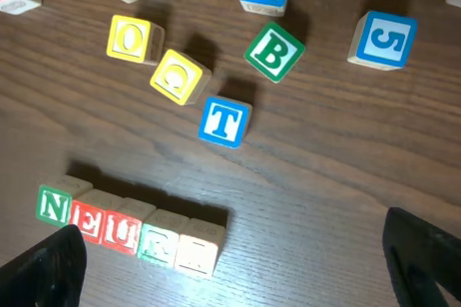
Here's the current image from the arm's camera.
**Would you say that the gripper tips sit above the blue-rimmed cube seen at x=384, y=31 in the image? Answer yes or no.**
No

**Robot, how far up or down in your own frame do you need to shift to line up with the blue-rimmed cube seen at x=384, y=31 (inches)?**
1.7 up

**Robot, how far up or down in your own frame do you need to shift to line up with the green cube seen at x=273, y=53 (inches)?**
1.0 up

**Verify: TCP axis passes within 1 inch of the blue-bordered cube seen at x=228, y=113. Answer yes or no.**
Yes

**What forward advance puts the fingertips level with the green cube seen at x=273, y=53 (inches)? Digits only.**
5.6

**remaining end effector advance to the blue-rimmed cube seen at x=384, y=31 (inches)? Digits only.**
5.3

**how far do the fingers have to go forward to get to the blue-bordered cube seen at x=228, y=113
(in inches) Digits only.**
5.3

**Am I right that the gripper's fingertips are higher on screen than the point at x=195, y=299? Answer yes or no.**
Yes

